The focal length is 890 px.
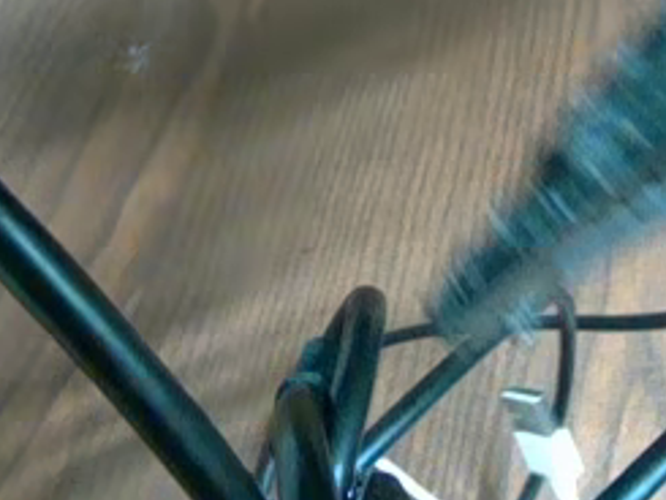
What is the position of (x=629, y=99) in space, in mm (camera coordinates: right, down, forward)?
(31, -16, 93)

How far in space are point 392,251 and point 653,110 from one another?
0.804 ft

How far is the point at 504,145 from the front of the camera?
0.360 metres

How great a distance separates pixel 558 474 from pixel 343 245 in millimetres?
112

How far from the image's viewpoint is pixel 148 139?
0.363 meters

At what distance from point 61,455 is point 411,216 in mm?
154

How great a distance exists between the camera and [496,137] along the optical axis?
0.362 meters

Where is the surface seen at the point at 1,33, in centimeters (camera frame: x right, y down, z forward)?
(-15.0, -9.8, 39.4)

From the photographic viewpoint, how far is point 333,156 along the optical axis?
0.358 meters

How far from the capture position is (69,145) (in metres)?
0.363

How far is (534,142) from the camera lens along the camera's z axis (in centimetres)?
36.1

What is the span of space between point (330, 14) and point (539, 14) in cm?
9.4

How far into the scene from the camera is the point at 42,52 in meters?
0.388

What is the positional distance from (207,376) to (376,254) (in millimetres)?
78

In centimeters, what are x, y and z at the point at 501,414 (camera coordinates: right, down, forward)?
(5.7, 5.6, 30.4)

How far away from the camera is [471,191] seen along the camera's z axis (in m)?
0.349

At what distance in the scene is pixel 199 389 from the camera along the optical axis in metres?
0.310
